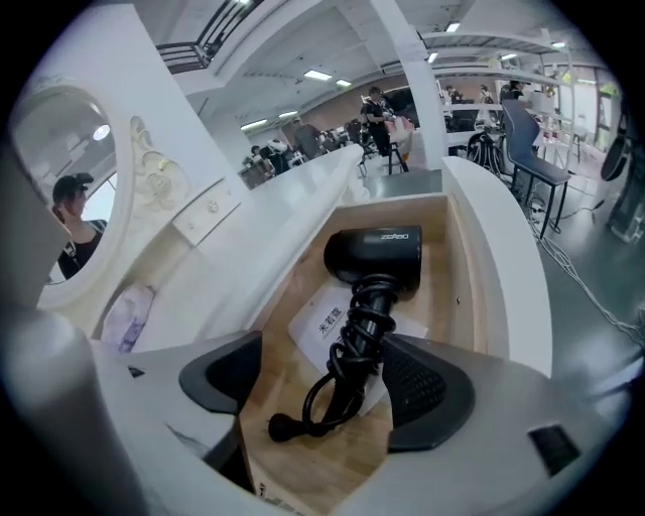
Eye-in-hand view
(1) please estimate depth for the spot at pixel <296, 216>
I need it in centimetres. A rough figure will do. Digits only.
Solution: 14
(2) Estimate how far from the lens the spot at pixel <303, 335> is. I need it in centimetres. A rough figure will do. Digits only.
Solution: 19
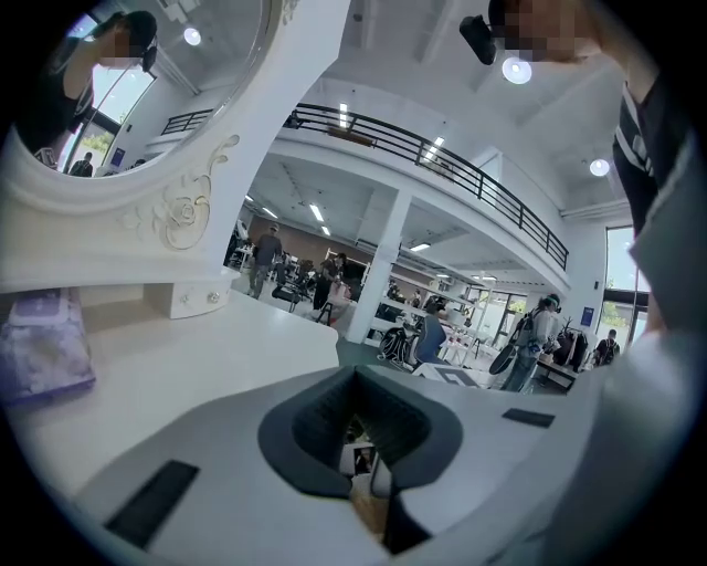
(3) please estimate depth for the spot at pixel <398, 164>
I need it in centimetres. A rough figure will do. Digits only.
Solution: 212
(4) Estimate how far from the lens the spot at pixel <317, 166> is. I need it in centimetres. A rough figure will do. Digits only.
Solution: 225
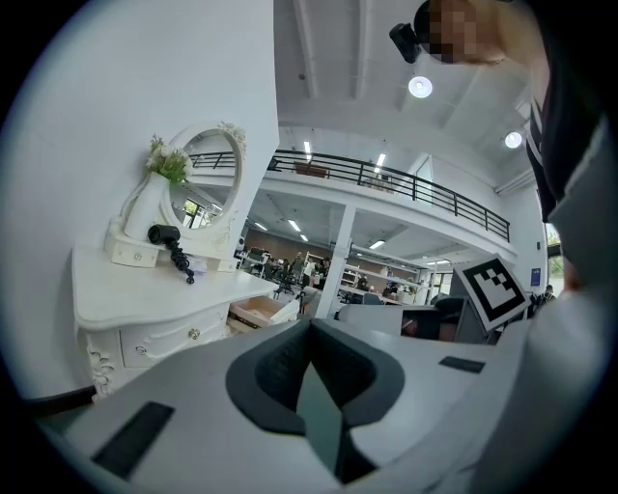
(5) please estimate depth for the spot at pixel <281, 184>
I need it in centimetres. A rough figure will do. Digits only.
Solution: 313
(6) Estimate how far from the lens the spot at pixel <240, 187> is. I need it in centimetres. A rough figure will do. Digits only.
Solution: 91
